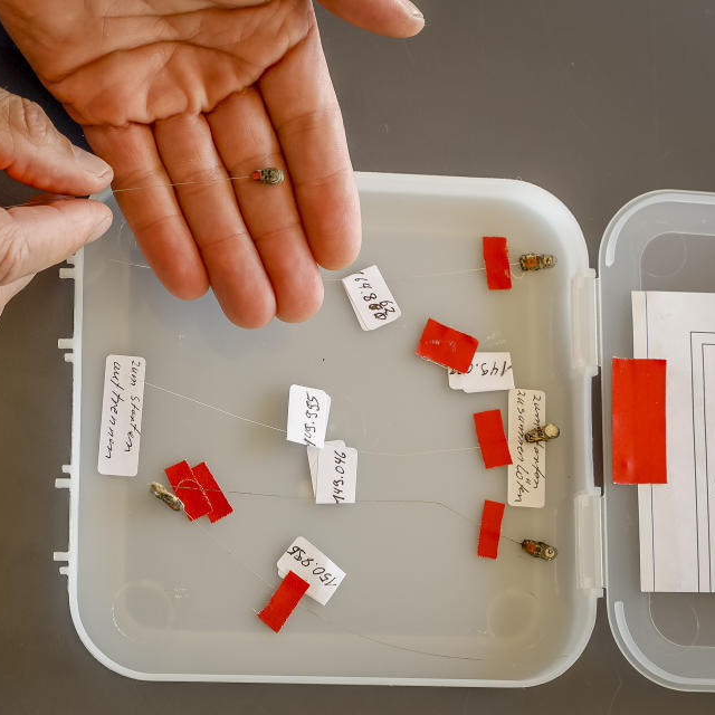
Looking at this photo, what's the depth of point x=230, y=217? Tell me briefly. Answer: The z-distance from the camera to point x=230, y=217 is 355 mm.
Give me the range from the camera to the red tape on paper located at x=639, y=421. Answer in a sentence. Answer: The scene depth at the red tape on paper located at x=639, y=421 is 377 mm.
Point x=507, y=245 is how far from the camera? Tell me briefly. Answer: From the lens, point x=507, y=245 is about 387 mm away.
